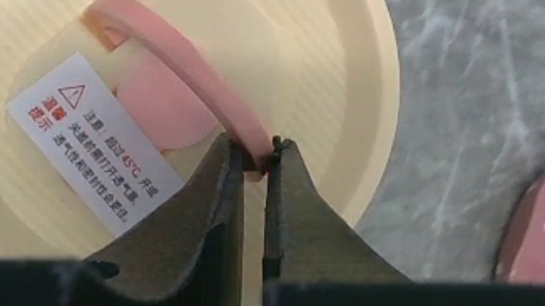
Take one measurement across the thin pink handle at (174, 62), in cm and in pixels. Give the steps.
Physical size ≈ 5.1 cm
Edge pixels: (96, 0), (272, 141)
Size in pixels = √((272 − 96)² + (141 − 0)²) = 226 px
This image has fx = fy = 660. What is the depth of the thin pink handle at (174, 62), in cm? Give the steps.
Depth = focal length × physical size ÷ size in pixels = 660 × 5.1 ÷ 226 = 14.9 cm
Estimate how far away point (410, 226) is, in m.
0.318
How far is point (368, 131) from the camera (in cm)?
17.8
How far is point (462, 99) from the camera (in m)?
0.339
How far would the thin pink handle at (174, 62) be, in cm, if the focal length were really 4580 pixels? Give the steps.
Depth = focal length × physical size ÷ size in pixels = 4580 × 5.1 ÷ 226 = 103.4 cm
